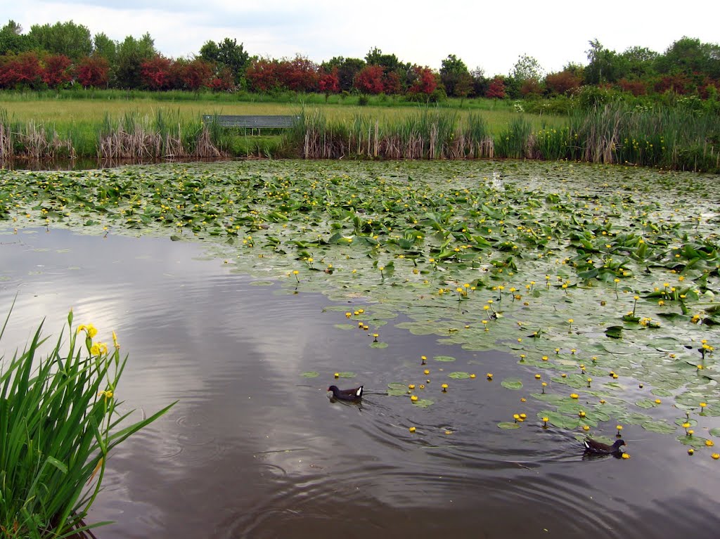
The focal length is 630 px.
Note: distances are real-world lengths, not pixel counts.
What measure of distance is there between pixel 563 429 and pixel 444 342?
1328 mm

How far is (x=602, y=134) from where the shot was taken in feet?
56.0

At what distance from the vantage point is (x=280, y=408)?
12.3 feet

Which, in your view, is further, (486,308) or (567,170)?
(567,170)

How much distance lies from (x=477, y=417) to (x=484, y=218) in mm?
5636

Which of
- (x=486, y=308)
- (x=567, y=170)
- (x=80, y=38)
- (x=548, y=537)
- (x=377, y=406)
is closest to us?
(x=548, y=537)

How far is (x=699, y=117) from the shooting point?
53.6 ft

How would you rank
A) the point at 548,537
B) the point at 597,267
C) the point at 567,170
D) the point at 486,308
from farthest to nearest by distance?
the point at 567,170, the point at 597,267, the point at 486,308, the point at 548,537

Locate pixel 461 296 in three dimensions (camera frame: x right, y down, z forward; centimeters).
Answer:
(92, 24, 575)

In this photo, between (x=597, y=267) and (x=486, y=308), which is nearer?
(x=486, y=308)

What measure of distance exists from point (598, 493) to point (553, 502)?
0.81 feet

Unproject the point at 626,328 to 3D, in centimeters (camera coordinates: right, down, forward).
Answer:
(208, 46, 495)

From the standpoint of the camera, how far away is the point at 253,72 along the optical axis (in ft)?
115

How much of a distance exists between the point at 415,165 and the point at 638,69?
36.1 meters

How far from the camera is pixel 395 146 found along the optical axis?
17.8m

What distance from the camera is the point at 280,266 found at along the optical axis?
675cm

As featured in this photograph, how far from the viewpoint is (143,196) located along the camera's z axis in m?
10.9

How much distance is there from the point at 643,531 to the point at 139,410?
8.93 feet

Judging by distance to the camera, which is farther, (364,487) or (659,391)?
(659,391)

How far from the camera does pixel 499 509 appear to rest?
292 centimetres

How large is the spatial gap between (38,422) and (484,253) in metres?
5.72

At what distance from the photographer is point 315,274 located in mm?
6469

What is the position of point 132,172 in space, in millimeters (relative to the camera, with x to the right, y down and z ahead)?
(-4968, -2119, 13789)
